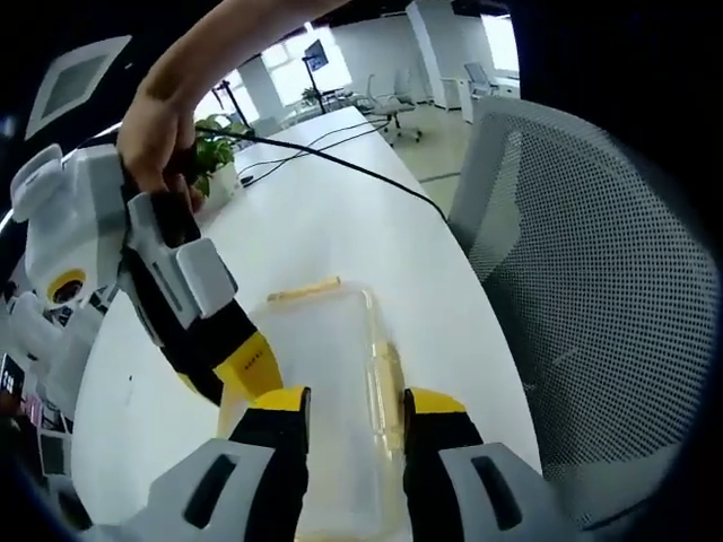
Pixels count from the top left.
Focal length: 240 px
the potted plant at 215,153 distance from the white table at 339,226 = 53.4 cm
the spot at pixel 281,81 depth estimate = 348.9 cm
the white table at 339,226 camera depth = 35.2 cm
